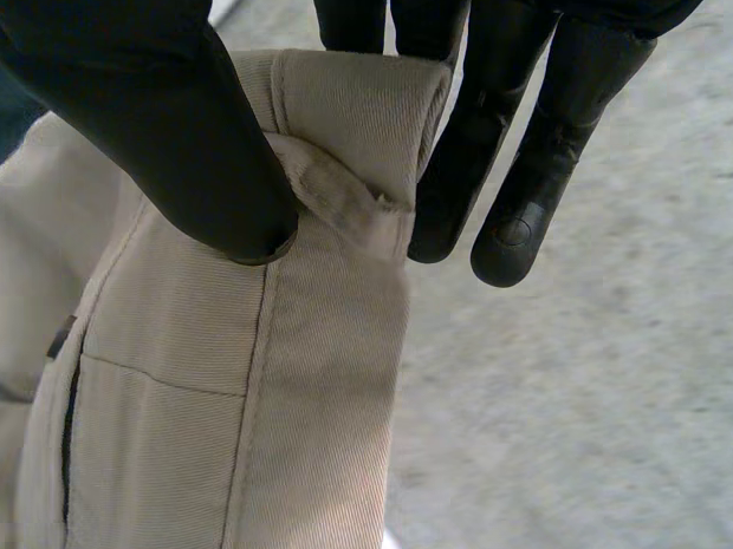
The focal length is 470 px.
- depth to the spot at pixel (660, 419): 49.3cm.
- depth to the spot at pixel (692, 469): 47.6cm.
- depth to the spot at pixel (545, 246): 56.4cm.
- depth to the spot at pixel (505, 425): 55.0cm.
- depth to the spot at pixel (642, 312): 51.4cm.
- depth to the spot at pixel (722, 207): 50.1cm.
